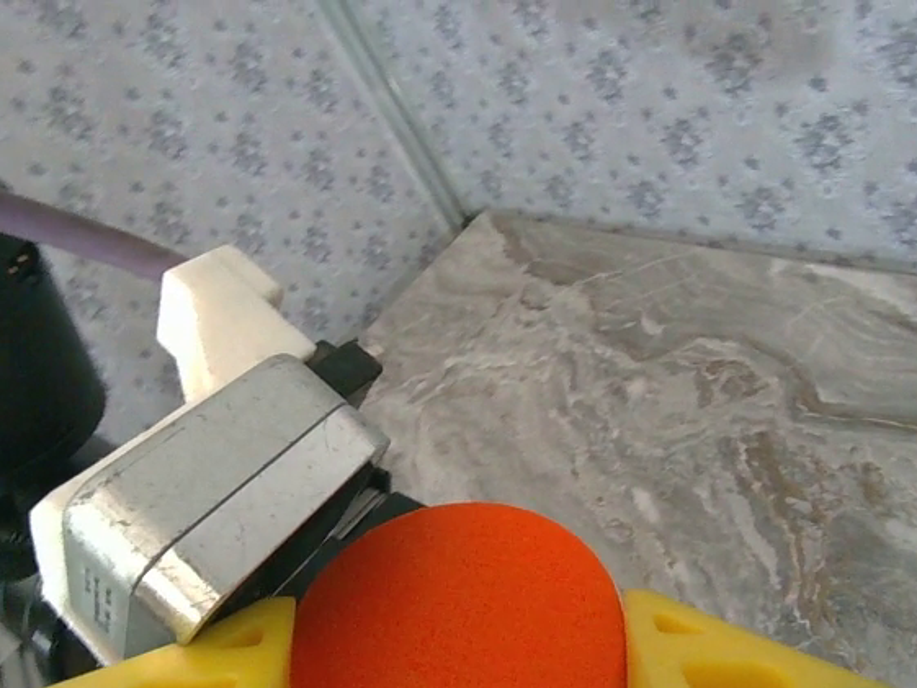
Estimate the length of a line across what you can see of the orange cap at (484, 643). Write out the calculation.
True span ≈ 4.1 cm
Edges: (295, 643), (623, 643)
Span in the image = 623 − 295 = 328 px
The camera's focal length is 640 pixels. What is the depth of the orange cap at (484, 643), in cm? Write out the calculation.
Distance from the camera = focal length × true span / span in the image = 640 × 4.1 / 328 = 8.0 cm
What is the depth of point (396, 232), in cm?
85.1
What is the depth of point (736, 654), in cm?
7.2
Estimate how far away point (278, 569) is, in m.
0.090
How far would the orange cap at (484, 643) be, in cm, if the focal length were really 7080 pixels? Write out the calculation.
Distance from the camera = focal length × true span / span in the image = 7080 × 4.1 / 328 = 88.5 cm
